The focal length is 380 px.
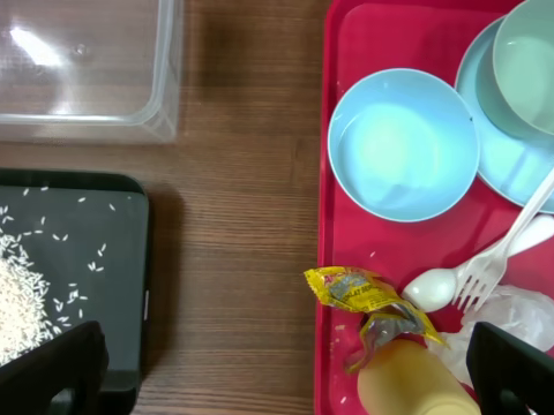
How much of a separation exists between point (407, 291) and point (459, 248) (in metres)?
0.063

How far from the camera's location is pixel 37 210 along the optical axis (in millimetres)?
315

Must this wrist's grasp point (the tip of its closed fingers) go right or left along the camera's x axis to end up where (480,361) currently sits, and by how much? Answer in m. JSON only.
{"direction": "right", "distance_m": 0.047}

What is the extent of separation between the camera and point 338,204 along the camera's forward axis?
0.324 meters

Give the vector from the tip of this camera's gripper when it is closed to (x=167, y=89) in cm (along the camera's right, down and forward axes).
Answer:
(-7.3, -11.1, 15.1)

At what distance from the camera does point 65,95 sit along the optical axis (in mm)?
325

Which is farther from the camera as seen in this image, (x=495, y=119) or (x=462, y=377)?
(x=495, y=119)

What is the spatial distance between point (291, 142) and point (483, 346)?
0.261 metres

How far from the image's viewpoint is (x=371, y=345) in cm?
27.4

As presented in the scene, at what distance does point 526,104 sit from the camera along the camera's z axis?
33.0cm

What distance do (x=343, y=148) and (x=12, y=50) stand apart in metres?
0.297

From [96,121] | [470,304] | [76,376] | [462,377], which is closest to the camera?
[76,376]

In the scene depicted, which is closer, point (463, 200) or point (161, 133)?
point (161, 133)

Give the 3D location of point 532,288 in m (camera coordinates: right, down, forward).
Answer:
(0.229, 0.073, 0.325)

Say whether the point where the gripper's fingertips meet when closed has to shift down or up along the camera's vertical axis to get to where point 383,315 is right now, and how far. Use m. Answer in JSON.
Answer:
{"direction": "down", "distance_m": 0.047}

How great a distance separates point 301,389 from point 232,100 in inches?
10.04

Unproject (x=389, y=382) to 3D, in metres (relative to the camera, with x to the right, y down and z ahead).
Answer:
(0.082, 0.127, 0.267)

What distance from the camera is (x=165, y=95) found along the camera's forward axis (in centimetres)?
24.3

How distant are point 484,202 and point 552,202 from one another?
58mm

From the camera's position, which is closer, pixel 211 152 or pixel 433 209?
pixel 433 209

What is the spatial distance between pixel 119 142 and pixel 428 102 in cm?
26.1

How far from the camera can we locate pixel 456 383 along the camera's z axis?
255mm

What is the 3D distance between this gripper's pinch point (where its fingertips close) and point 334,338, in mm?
238

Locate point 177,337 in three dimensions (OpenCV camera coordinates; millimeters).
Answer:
(-83, 108, 315)

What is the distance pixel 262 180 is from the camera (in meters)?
0.326

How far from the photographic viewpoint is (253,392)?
31.3 centimetres

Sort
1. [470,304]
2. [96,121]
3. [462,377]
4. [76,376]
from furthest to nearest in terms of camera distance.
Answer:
[470,304]
[462,377]
[96,121]
[76,376]
